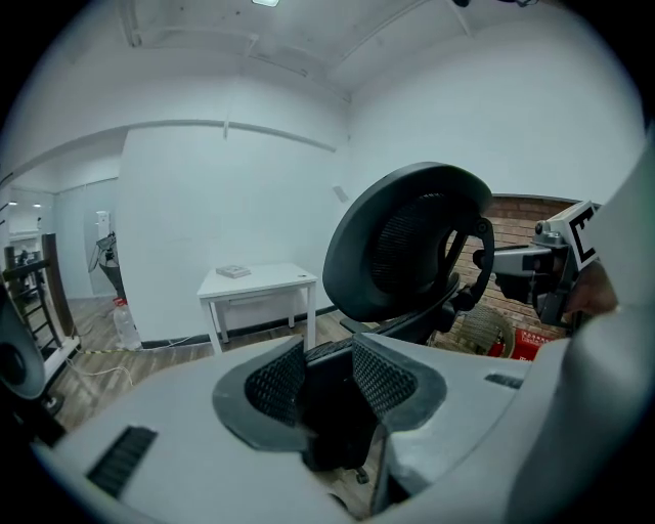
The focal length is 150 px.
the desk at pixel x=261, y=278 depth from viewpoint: 42 in
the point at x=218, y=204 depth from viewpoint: 46 in
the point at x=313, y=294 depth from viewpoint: 47 in
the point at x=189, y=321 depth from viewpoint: 46 in
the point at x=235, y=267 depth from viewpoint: 47 in
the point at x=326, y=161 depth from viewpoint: 66 in
